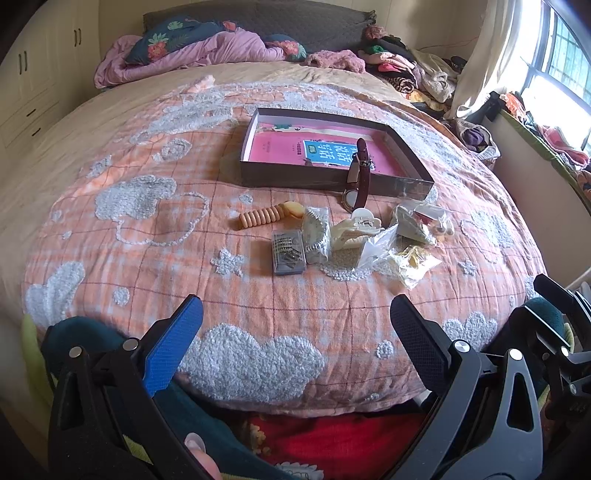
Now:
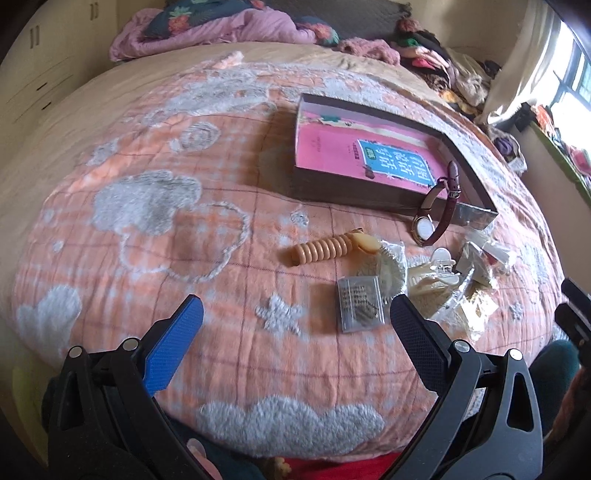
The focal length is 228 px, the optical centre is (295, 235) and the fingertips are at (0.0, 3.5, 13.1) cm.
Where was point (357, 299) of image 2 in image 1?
[284, 246]
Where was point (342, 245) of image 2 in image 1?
[275, 212]
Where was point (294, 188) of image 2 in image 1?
[243, 178]
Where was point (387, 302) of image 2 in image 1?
[310, 249]
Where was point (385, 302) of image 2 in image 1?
[309, 249]
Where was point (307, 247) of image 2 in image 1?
[247, 215]
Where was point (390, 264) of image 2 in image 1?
[314, 223]
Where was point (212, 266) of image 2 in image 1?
[182, 233]
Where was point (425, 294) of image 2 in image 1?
[354, 248]
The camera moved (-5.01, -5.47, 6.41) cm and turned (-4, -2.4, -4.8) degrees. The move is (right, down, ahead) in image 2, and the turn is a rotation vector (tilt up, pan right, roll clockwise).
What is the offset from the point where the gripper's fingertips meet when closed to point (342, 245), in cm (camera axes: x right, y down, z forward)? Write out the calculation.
Match in image 1: (275, 212)
Lens distortion: small
With the camera's turn undone = (275, 212) rotated by (4, 2.4, 4.8) degrees = (287, 195)
Shift in x = 287 − 342 = -55 px
Pixels from centre = 287 − 295 = -8 px
Depth = (focal length × move right − pixels from centre × move ahead) ÷ shift = (228 × (-5.01) − (-8) × 6.41) ÷ (-55) = (-1142.28 − (-51.28)) ÷ (-55) = -1091 ÷ (-55) = 19.8 cm
Right of the camera = (x − centre x) × depth ÷ focal length = (342 − 295) × 19.8 ÷ 228 = 4.1 cm
Down from the camera = (y − centre y) × depth ÷ focal length = (245 − 235) × 19.8 ÷ 228 = 0.9 cm
From the fingertips = (right, down, depth) − fingertips = (4.1, 0.9, 19.8) − (0.0, 3.5, 13.1) = (4.1, -2.6, 6.7) cm
Between the fingers? no
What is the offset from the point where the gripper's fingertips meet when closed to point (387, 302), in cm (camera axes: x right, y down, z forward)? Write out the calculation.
Match in image 1: (310, 249)
Lens distortion: too large to triangulate
Estimated depth ≈ 16.8 cm
Right of the camera ≈ 7.4 cm
Down from the camera ≈ 5.4 cm
From the fingertips = (right, down, depth) − fingertips = (7.4, 5.4, 16.8) − (0.0, 3.5, 13.1) = (7.4, 1.9, 3.7) cm
Between the fingers? no
